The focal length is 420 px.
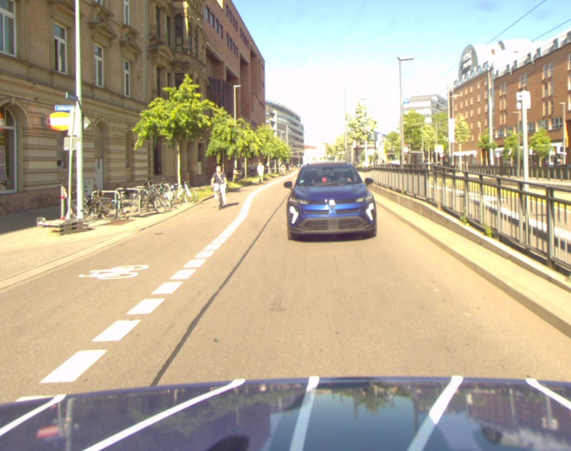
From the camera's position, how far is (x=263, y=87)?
73.7 metres

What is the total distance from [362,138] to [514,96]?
56.3 meters

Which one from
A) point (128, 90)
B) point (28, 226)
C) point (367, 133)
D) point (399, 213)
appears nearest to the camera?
point (399, 213)

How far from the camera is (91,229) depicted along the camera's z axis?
12.3 metres

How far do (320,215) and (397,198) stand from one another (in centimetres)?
657

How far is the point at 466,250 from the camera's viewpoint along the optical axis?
7000 millimetres

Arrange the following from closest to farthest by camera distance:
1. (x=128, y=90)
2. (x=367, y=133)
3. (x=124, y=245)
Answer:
(x=124, y=245) < (x=128, y=90) < (x=367, y=133)

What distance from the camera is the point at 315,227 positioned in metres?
7.95

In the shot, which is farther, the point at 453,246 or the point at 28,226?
the point at 28,226

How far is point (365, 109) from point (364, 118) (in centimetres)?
66

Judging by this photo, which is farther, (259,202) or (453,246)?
(259,202)

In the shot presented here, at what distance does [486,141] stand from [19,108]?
69883mm

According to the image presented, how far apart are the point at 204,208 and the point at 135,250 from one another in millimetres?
8909

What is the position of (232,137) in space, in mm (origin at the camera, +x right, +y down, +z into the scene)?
(-3746, -6443, 30488)

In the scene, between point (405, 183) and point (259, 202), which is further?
point (259, 202)

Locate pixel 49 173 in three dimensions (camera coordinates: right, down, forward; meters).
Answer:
(-8.92, -2.07, 16.71)

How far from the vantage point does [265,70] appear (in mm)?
76051

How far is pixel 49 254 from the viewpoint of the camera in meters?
9.17

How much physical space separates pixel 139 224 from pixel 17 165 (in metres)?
5.94

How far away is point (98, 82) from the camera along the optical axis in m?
20.4

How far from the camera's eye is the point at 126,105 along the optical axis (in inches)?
891

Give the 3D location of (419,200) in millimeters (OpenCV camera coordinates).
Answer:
(3606, -682, 11029)

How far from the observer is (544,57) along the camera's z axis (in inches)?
2305
